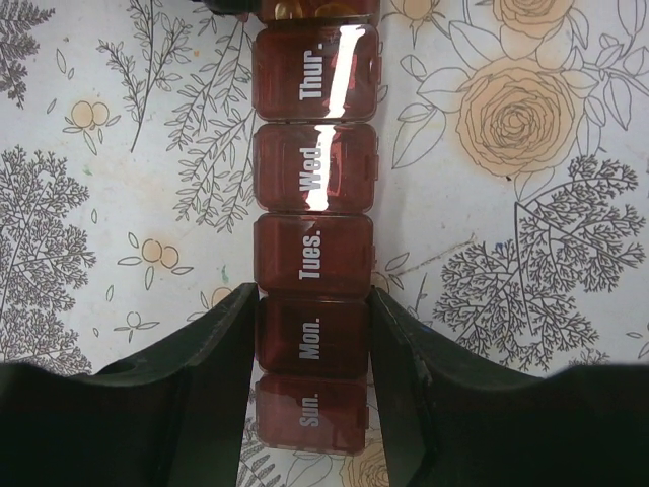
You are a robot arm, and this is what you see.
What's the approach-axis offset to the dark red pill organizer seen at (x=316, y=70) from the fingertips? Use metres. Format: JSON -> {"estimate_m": 0.037}
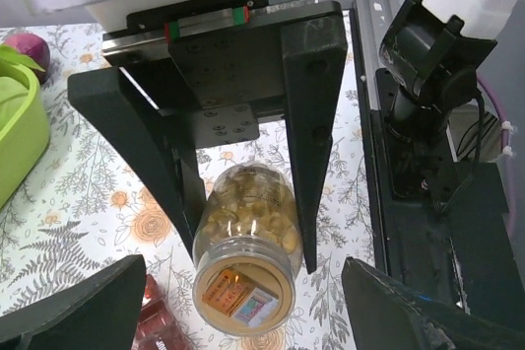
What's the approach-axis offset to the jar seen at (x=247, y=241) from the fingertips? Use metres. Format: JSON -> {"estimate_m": 0.009}
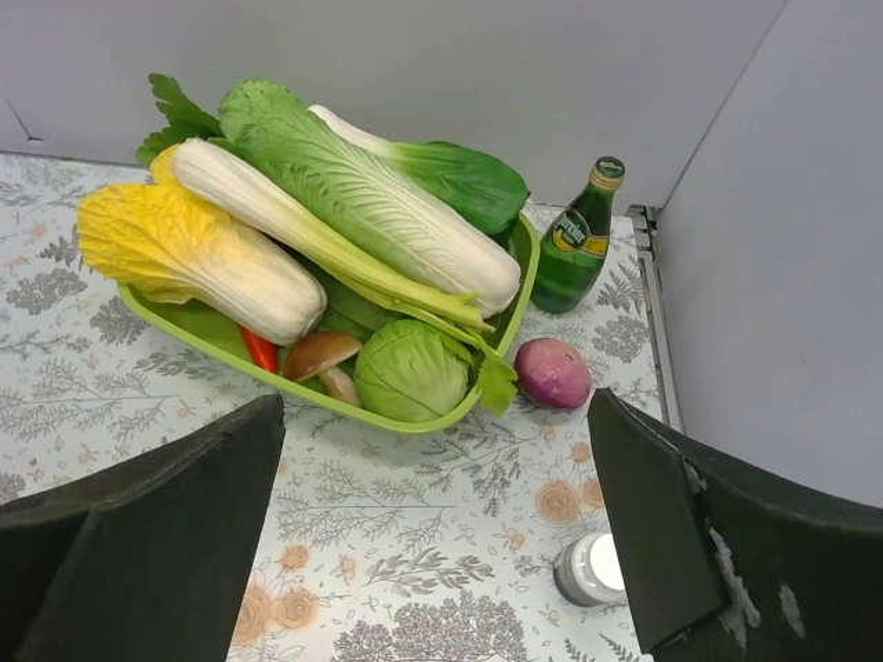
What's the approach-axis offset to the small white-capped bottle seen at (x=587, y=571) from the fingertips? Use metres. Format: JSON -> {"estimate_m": 0.040}
